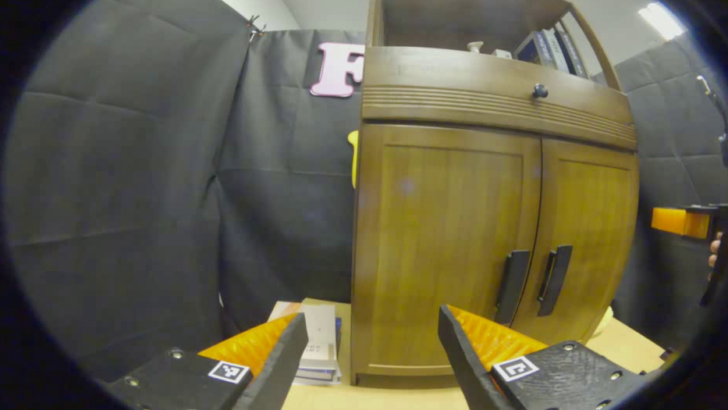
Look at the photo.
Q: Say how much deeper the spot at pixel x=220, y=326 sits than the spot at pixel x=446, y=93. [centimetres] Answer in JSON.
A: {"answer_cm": 15.5}
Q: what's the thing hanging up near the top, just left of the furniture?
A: It's a pink and white letter F.
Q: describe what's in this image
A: A fisheye view of a brown wooden cabinet with two closed doors and a drawer, set against dark fabric walls, with orange-tipped gripper fingers at the bottom and another orange-tipped device at the right edge.
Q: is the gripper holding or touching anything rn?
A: No, the fingers are open with nothing between them.
